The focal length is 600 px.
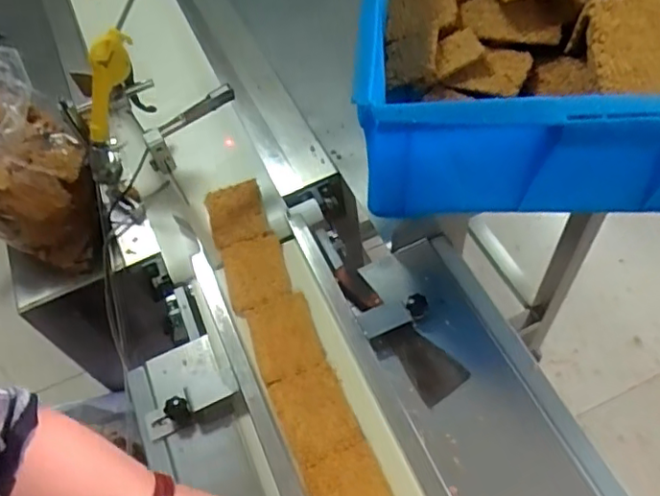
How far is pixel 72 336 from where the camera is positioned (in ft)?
2.820

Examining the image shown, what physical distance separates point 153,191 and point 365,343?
35.4 cm

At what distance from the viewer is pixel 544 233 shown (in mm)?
1592

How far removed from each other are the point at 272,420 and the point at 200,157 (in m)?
0.405

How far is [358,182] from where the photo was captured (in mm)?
854

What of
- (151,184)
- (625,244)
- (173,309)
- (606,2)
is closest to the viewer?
(606,2)

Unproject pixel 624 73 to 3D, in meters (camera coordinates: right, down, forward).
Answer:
(0.272, -0.161, 0.554)

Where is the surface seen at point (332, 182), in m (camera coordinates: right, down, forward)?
(0.003, -0.083, 0.766)

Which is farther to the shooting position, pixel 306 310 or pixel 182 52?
pixel 182 52

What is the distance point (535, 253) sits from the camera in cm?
162.4

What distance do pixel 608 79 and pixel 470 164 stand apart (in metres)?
0.156

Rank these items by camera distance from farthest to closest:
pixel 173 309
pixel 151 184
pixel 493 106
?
pixel 151 184 → pixel 173 309 → pixel 493 106

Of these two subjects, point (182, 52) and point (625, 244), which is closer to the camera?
point (182, 52)

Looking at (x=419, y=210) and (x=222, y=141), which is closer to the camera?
(x=419, y=210)

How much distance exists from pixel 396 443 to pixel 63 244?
1.691ft

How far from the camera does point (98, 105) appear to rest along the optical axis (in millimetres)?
717

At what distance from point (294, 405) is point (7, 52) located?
55.5cm

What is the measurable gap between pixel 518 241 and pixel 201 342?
117.6cm

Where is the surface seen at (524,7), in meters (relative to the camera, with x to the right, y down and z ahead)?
(0.224, -0.278, 0.691)

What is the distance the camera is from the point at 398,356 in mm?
622

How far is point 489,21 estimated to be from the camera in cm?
69.9

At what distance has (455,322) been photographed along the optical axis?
638mm

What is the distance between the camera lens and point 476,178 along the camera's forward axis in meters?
0.562
